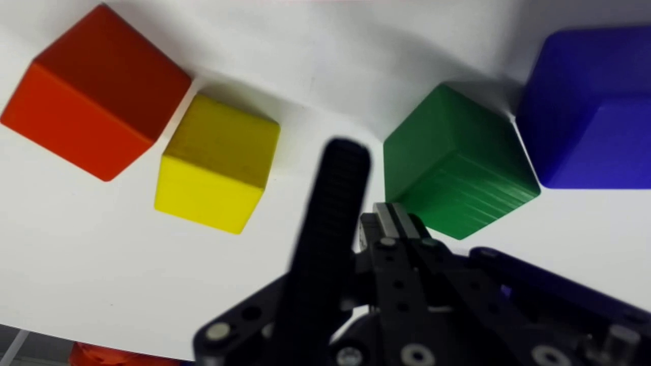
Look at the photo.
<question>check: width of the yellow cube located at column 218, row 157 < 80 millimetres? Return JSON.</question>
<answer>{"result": true}</answer>
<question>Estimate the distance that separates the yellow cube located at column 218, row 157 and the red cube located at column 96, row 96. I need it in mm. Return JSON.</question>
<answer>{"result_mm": 55}</answer>
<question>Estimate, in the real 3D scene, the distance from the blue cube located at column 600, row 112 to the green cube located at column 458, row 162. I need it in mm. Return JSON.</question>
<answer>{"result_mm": 48}</answer>
